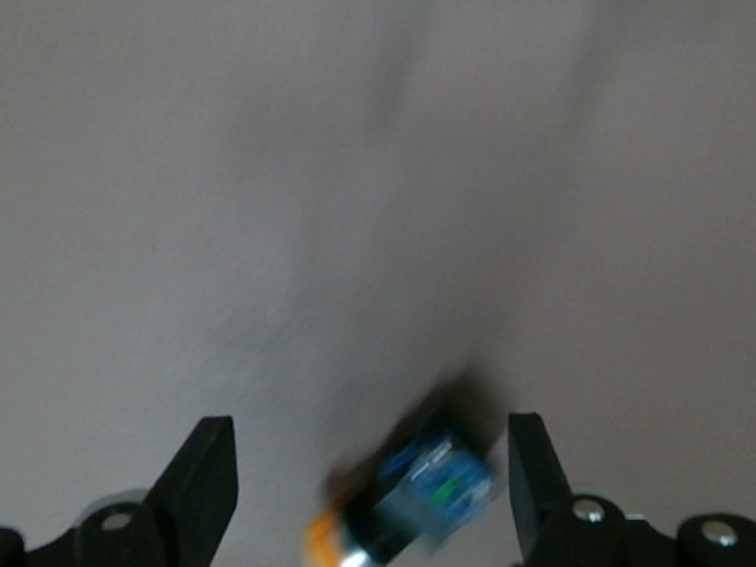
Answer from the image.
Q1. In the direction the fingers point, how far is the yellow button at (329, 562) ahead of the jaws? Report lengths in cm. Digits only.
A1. 9.2

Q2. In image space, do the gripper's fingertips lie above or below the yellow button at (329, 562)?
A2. above

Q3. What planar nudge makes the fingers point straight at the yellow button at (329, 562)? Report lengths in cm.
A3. 2.2 to the left, then 9.7 down

